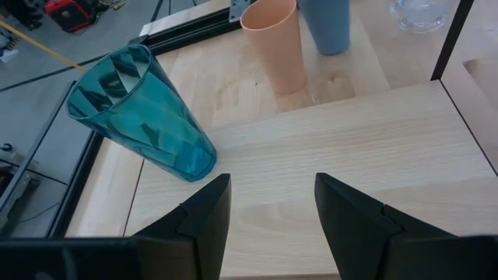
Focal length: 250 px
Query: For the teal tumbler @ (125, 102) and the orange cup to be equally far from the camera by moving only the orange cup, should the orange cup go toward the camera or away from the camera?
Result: toward the camera
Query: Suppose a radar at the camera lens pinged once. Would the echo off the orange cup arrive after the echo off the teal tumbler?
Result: yes
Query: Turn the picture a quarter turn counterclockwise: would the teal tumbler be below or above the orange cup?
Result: below
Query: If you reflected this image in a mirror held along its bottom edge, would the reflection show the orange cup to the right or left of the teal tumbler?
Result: right
